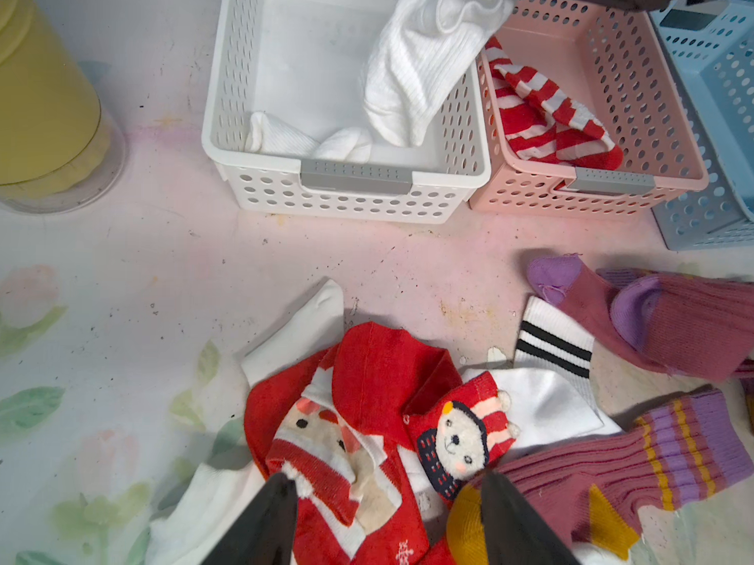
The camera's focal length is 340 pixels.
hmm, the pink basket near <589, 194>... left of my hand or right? Right
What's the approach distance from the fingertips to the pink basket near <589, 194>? 25.7 cm
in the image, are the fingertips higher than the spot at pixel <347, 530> Yes
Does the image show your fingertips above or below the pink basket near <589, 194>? Below
